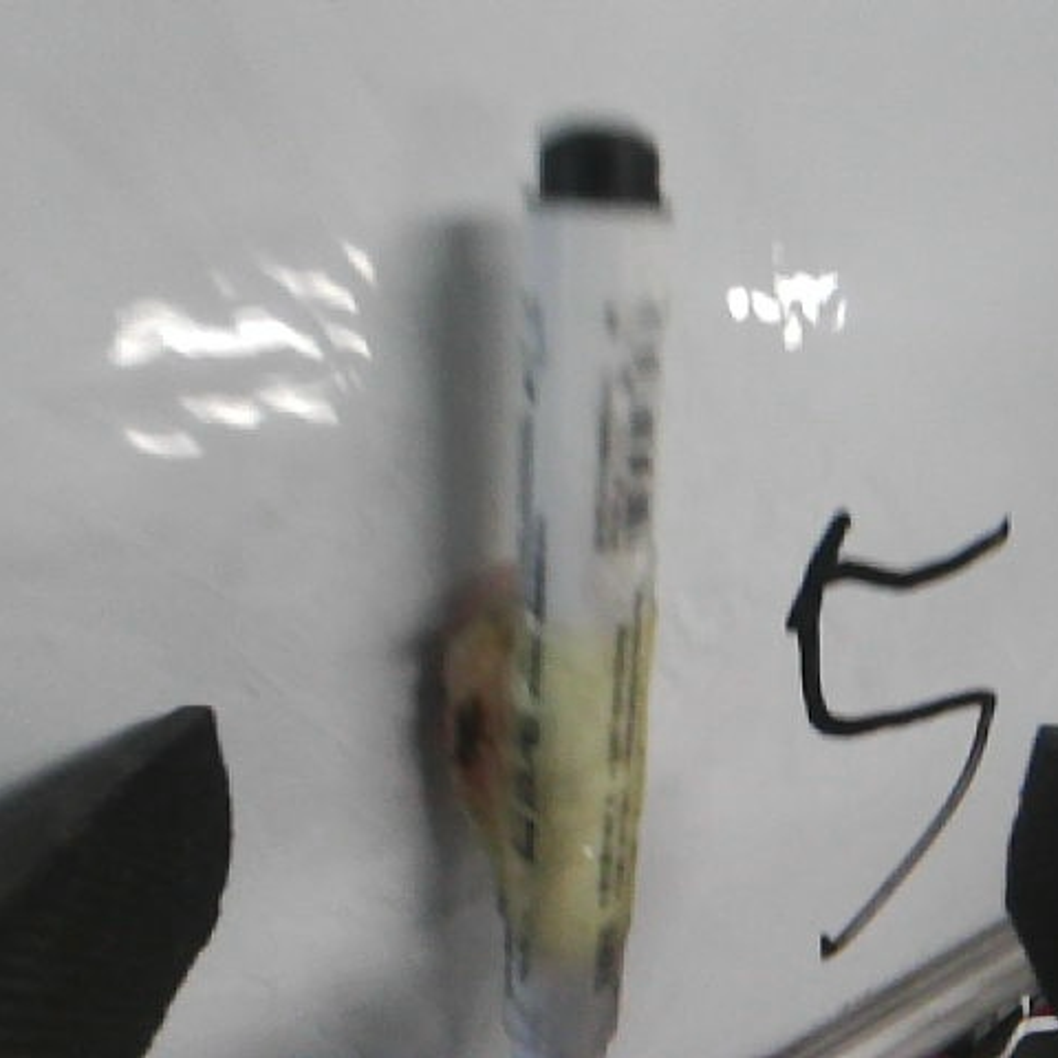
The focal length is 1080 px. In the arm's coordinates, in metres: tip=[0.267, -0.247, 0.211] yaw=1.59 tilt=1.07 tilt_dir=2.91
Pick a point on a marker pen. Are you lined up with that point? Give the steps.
Marker pen: at (598, 225)
Going straight down, the gripper lands at: (576, 833)
Error right in the image ~ -0.022 m (measured in the arm's xy plane; from this camera angle, the point appears right of the landing spot)
Error up in the image ~ 0.040 m
Image right, in the arm's axes = (cos(yaw), sin(yaw)) = (cos(1.59), sin(1.59)) = (-0.019, 1.000)
Image up, in the arm's axes = (-sin(yaw), cos(yaw)) = (-1.000, -0.019)
Move = error right * image right + error up * image up = -0.022 * (-0.019, 1.000) + 0.040 * (-1.000, -0.019) = (-0.040, -0.023) m
Target = tip + move = (0.267, -0.247) + (-0.040, -0.023) = (0.227, -0.270) m
Distance to move = sqrt((-0.040)**2 + (-0.023)**2) = 0.046 m
Lined up (within 0.02 m)? 0.046 >= 0.02, so no
